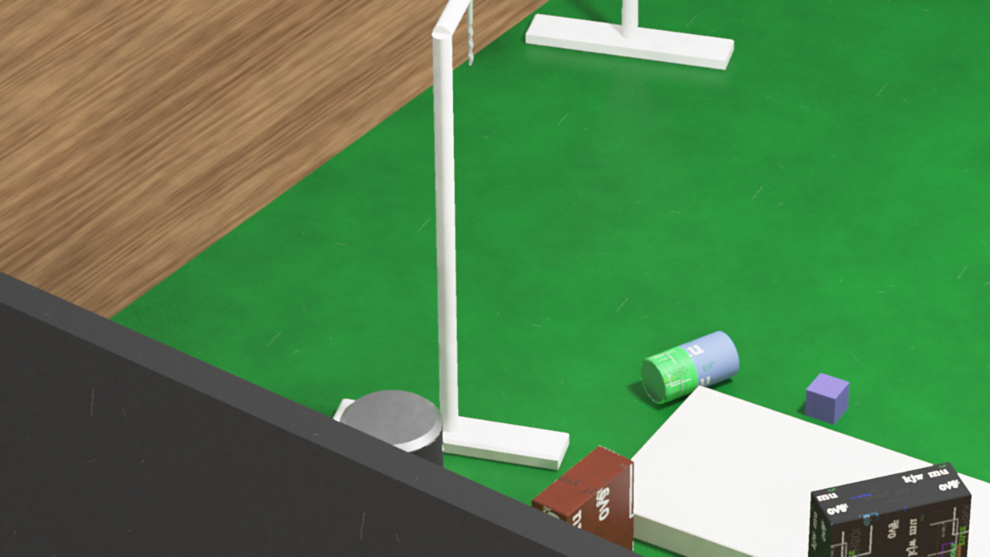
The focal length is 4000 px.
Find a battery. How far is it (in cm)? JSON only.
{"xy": [689, 367], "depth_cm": 274.5}
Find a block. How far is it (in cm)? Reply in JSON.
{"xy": [827, 398], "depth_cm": 272.7}
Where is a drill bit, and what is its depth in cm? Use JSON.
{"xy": [469, 31], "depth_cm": 261.7}
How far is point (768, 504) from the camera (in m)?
2.630
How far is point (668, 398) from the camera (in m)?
2.745
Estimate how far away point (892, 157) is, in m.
3.009
